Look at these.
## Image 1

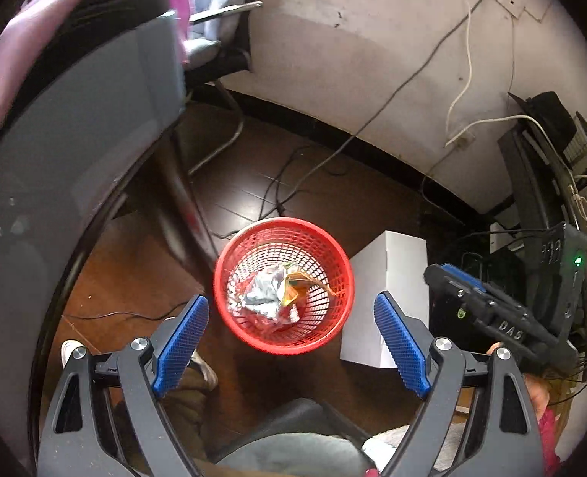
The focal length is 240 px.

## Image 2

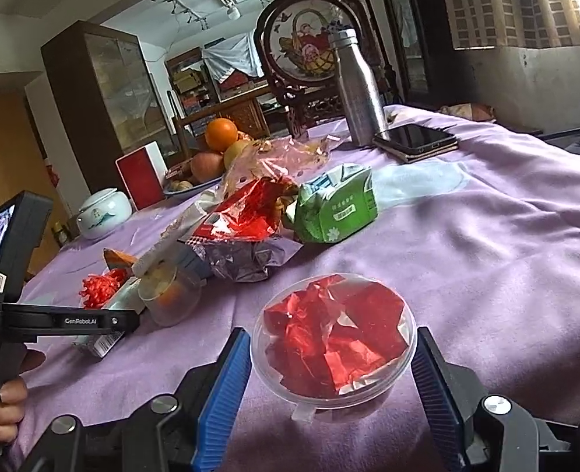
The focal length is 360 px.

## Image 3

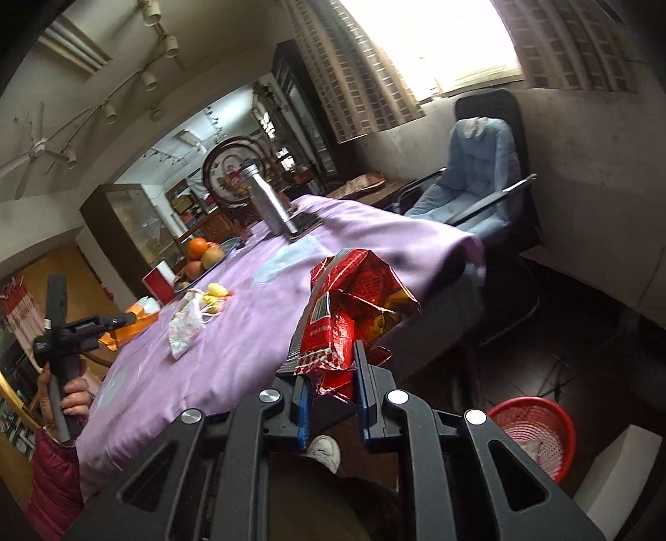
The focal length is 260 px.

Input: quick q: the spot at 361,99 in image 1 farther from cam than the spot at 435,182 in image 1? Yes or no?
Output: no
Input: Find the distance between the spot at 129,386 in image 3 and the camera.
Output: 15.1 in
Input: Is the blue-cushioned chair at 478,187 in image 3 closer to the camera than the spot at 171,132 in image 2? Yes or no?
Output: yes
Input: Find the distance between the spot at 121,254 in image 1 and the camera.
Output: 26.1 in
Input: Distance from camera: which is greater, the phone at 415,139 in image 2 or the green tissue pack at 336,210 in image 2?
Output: the phone
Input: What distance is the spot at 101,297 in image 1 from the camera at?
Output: 23.4 in
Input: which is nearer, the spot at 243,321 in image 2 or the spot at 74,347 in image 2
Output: the spot at 243,321 in image 2
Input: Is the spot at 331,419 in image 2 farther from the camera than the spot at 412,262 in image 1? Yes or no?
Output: no
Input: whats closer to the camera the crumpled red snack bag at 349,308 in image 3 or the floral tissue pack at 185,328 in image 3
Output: the crumpled red snack bag
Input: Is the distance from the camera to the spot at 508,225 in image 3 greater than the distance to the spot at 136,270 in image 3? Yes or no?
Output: no
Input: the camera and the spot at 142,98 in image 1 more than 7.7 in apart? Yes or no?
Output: no
